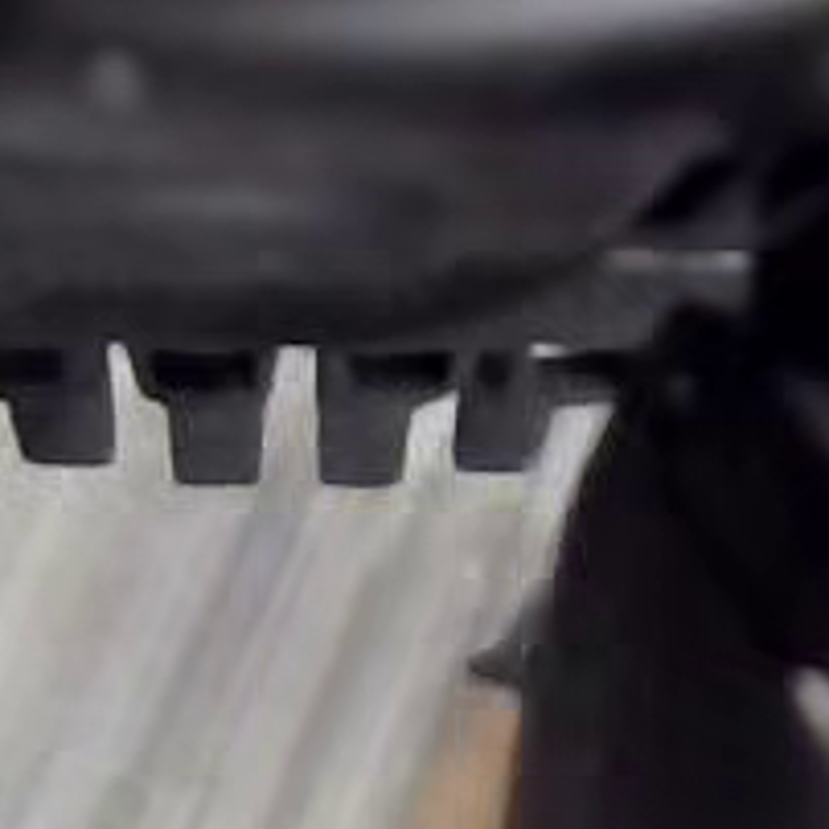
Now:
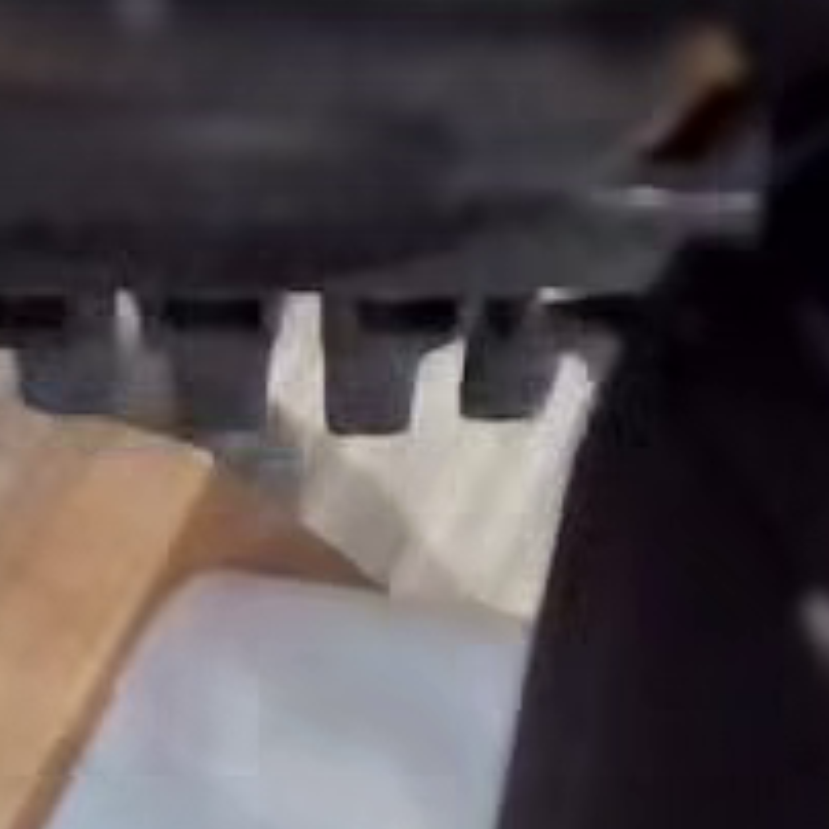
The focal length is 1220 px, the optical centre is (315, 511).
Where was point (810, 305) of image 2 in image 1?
on the gripper
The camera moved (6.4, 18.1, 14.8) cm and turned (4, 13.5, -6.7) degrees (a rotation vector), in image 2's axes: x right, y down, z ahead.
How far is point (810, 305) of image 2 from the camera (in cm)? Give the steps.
Same point in image 1: it moves with the camera, so can't triangulate
Depth by eye ~ 4.8 cm
